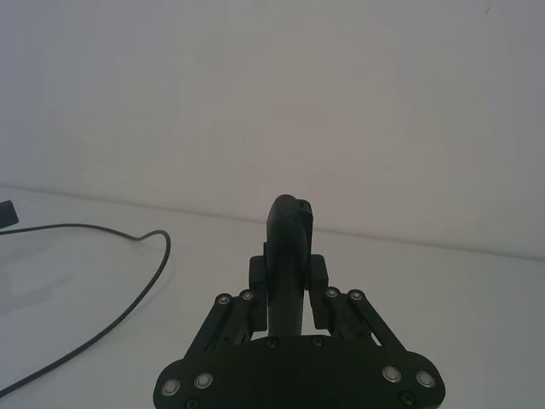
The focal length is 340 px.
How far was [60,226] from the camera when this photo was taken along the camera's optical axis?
48.7 centimetres

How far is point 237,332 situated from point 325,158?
1.219 feet

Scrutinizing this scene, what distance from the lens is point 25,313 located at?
0.343m

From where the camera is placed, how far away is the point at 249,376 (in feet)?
0.337

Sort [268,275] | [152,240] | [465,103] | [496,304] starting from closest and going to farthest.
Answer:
[268,275]
[496,304]
[465,103]
[152,240]

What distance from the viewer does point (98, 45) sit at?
0.484m

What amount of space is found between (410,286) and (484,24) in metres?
0.307

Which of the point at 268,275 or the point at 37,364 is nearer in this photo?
the point at 268,275

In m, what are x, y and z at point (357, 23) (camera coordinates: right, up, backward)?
(0.099, 0.216, -0.396)

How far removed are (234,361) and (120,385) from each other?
21.7 centimetres

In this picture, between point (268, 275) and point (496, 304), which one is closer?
point (268, 275)

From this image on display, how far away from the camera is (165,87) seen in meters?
0.487

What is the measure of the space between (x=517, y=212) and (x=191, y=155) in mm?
471

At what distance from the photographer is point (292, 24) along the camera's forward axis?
1.353 ft

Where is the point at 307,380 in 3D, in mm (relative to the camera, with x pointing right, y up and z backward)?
(10, -53, -101)

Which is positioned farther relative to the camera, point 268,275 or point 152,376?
point 152,376

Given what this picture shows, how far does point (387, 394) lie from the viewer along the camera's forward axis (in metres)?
0.097

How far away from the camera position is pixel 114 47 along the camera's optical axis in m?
0.480

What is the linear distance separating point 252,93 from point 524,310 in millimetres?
416

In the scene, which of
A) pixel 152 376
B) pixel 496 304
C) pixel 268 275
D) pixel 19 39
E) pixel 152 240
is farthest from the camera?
pixel 19 39

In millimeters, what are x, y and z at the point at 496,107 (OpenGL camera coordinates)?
(267, 117, -399)

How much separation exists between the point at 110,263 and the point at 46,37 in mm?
362

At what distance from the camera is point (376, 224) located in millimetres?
500
